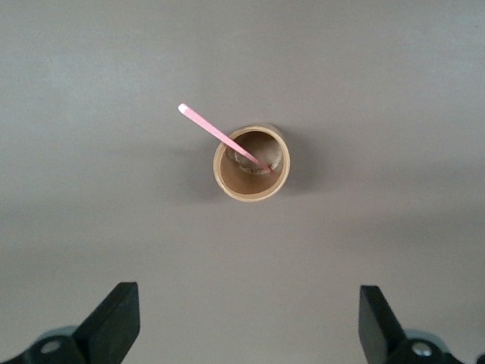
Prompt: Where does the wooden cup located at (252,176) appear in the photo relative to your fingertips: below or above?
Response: above

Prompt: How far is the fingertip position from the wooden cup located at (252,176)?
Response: 342 millimetres

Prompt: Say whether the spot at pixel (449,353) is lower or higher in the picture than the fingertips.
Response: lower

